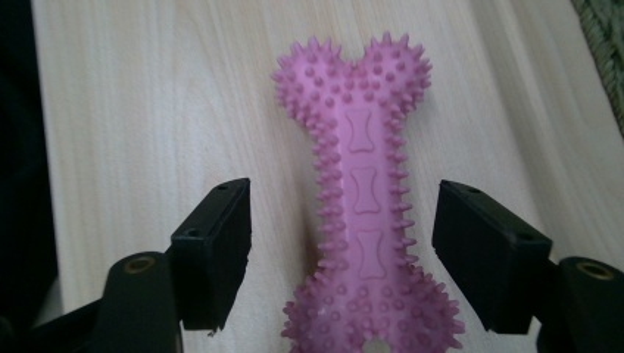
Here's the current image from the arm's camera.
**Which would the camera see as farther away: the spot at pixel x=59, y=130 or the spiky pink bone toy at x=364, y=214?**
spot at pixel x=59, y=130

**Let me know whether the spot at pixel x=529, y=115 is farther from the camera than 0.3 m. Reply YES or NO.**
NO

**Work out whether the spot at pixel x=468, y=221 or the spot at pixel x=327, y=219 is the more distant one.**
spot at pixel x=327, y=219

**Please report the distance between the lens and the spot at pixel x=426, y=339. Answer in metres. Round it. Number only.**
0.10

**Range to the spot at pixel x=317, y=206? Answer in metres. Round it. Number only.**
0.13

**0.3 m — is the spot at pixel x=434, y=106 closer than that to the camera? Reply YES or NO.**
YES

